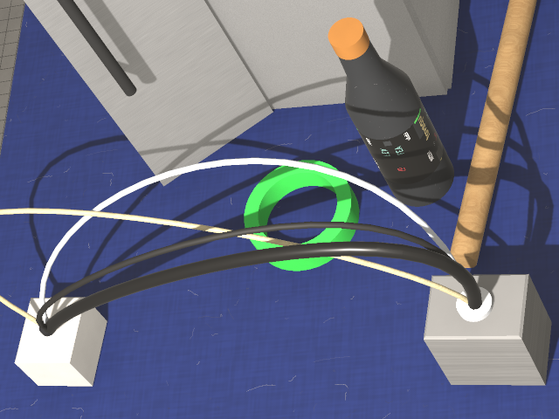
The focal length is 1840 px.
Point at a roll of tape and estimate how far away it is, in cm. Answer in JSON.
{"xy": [288, 183], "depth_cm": 170.1}
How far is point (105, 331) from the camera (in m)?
1.703
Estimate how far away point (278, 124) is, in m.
1.756
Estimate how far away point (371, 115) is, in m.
1.539
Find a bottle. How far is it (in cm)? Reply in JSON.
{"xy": [391, 119], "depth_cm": 154.1}
